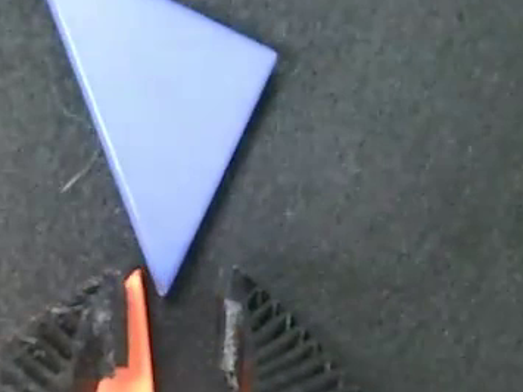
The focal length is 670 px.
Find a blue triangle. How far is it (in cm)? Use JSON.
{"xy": [171, 83], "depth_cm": 12.7}
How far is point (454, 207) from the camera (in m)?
0.140
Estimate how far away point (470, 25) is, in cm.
13.7
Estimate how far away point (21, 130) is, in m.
0.132
